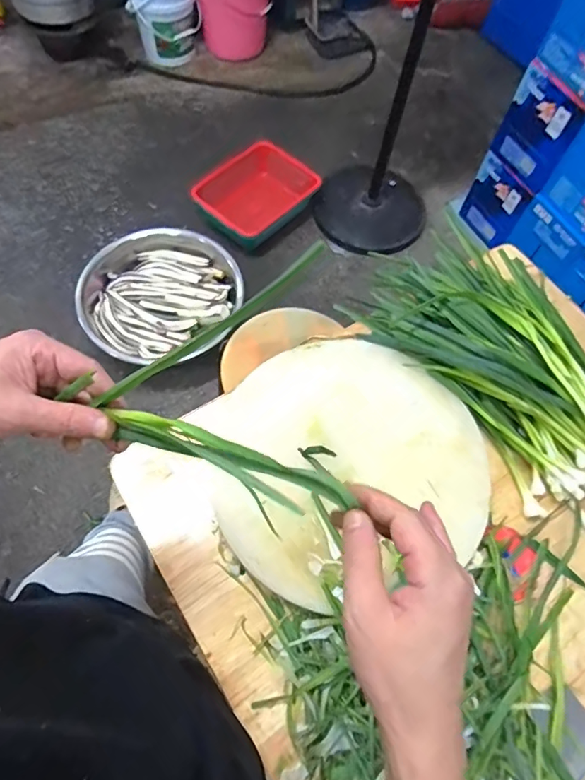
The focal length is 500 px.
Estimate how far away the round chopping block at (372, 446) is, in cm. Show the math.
Edges: (213, 515), (475, 422)
Physical size ≈ 37.4 cm
Apparent size = sqrt((475 - 213)^2 + (515 - 422)^2) = 278 px
Distance from the camera = focal length * physical size / apparent size = 500 * 37.4 / 278 = 67.3 cm
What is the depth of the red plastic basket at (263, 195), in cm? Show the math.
Edges: (212, 226), (295, 157)
Physical size ≈ 37.7 cm
Apparent size = sqrt((295 - 212)^2 + (226 - 157)^2) = 108 px
Distance from the camera = focal length * physical size / apparent size = 500 * 37.7 / 108 = 174.5 cm
